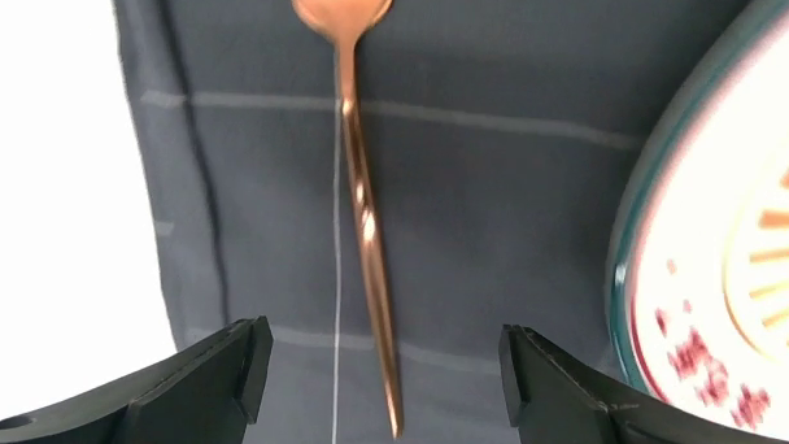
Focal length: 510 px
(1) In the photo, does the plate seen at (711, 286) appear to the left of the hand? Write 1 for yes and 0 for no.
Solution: 0
